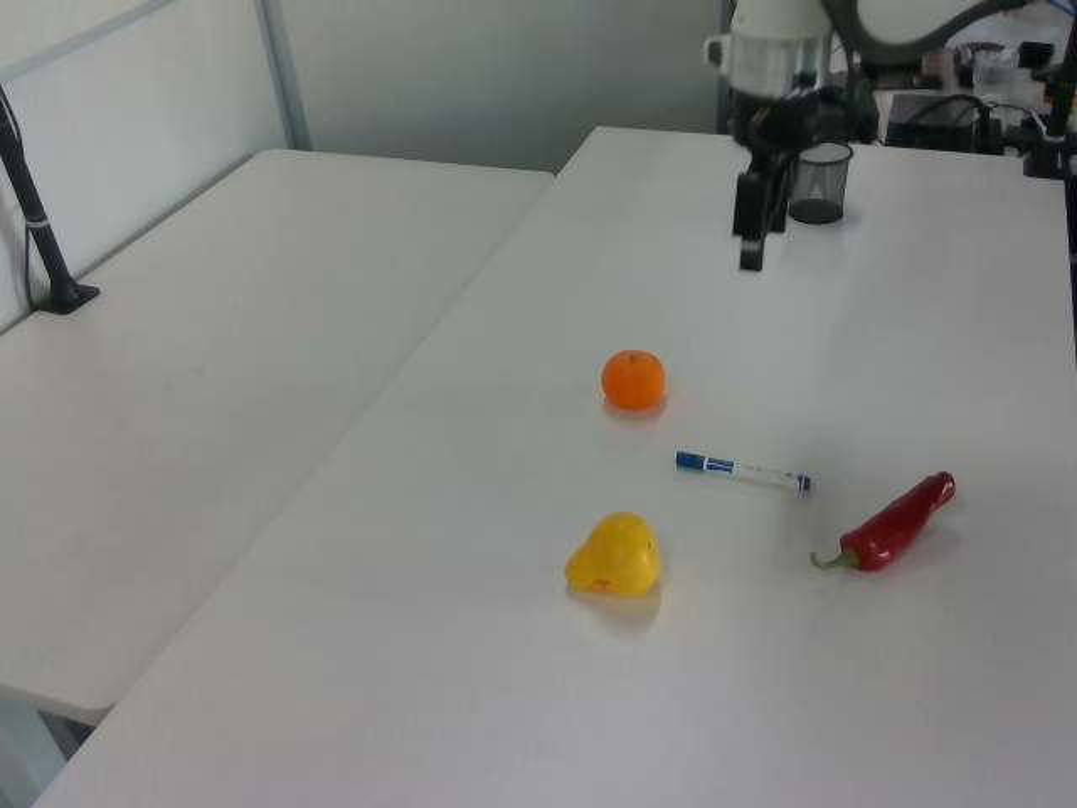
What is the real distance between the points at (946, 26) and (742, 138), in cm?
21.5
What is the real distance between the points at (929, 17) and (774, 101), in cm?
20.8
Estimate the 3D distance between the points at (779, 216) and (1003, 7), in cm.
32.4
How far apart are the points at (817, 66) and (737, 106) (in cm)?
7.8
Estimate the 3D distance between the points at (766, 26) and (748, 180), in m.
0.130
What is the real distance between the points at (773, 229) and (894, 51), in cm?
29.4
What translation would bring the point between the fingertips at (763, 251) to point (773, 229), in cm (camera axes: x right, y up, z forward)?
1.7, 2.7, 3.0
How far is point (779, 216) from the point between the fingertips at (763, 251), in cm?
4.8
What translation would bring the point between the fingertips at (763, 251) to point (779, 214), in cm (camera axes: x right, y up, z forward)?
2.1, 4.0, 1.8
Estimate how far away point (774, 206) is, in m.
0.948
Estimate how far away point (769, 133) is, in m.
0.914
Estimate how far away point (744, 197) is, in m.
0.922
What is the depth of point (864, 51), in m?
0.785
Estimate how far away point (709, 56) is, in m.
0.965
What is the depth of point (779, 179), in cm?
94.9
